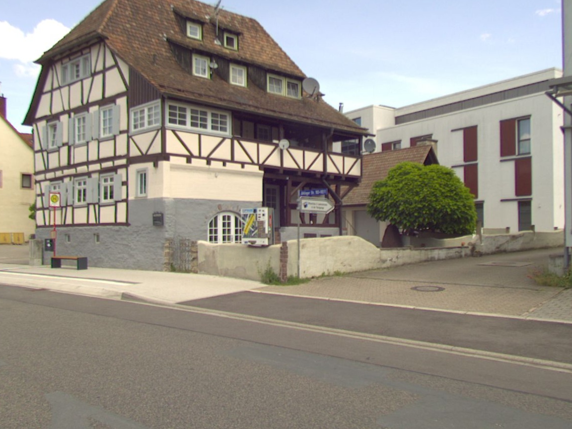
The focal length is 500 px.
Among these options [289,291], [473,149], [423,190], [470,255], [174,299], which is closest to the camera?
[174,299]

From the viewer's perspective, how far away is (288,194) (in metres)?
24.0

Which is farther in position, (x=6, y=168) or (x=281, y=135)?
(x=6, y=168)

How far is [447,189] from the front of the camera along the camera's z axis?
21.0 meters

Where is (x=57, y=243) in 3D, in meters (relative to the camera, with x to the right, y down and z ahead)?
(-9.95, 1.22, 21.54)

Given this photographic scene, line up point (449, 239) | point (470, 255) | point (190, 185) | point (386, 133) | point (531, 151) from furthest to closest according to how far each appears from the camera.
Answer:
point (386, 133) > point (531, 151) > point (449, 239) > point (470, 255) > point (190, 185)

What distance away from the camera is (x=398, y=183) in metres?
22.0

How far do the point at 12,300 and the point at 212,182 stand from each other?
845 centimetres

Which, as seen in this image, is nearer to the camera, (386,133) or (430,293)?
(430,293)

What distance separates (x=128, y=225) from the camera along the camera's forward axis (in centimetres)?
1849

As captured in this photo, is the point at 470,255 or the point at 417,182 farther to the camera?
the point at 417,182

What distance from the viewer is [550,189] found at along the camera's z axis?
35.3 m

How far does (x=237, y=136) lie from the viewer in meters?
21.9

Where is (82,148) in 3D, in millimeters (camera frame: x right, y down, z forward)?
(-8333, -2614, 20325)

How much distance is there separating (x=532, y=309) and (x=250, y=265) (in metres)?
7.57

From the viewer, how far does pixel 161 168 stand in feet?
56.3

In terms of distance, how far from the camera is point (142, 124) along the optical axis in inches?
718

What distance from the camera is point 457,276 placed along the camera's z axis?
45.8 ft

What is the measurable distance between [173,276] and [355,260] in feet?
18.4

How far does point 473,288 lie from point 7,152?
139 ft

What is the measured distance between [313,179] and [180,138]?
684 centimetres

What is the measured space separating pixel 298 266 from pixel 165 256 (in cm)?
548

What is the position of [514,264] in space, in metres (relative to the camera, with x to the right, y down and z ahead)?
(7.31, 1.54, 16.28)
